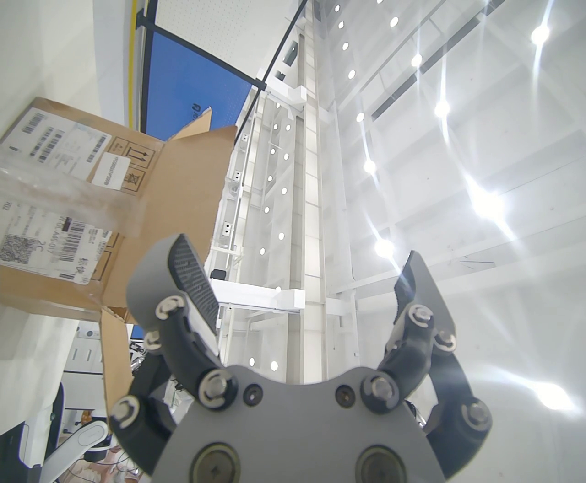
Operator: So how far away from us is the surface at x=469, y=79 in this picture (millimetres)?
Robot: 3306 mm
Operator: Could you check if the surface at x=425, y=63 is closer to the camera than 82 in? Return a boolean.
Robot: False
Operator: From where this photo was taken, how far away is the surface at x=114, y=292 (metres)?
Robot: 0.211 m
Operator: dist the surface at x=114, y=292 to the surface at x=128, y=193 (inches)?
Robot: 4.6 in
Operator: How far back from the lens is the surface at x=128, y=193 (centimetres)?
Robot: 25.1 cm
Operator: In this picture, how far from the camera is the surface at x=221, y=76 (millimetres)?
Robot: 2030 mm
